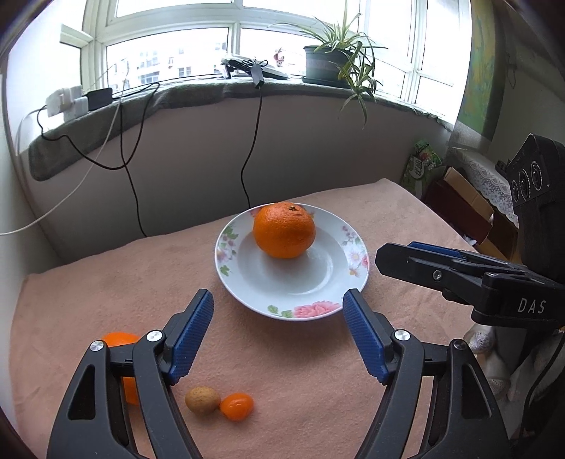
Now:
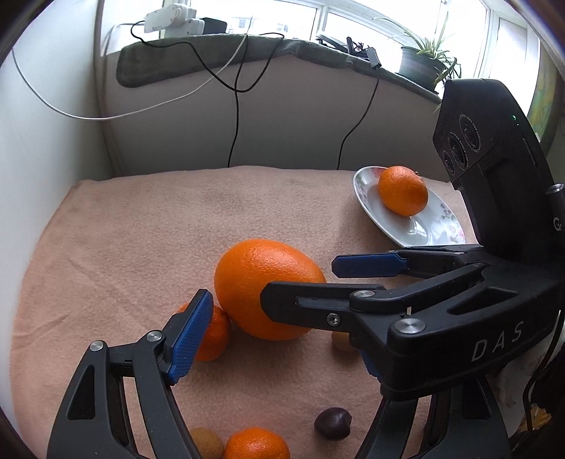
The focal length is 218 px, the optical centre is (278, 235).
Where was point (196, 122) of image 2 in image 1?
[101, 199]
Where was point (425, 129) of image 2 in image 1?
[342, 130]
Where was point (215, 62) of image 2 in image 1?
[96, 142]
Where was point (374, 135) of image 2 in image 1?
[279, 157]
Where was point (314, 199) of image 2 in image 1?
[188, 265]
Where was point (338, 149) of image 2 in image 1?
[241, 184]
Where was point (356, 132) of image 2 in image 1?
[256, 160]
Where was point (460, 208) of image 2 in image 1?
[387, 212]
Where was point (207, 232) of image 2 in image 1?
[104, 317]
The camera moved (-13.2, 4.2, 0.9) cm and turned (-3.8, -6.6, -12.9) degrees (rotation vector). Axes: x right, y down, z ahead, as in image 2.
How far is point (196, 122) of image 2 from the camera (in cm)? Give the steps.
Same point in image 1: (101, 199)
Lens distortion: too large to triangulate
Estimated depth ≈ 33.8 cm
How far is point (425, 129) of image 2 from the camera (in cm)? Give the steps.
Same point in image 1: (342, 130)
Lens distortion: too large to triangulate
Estimated depth ≈ 45.5 cm
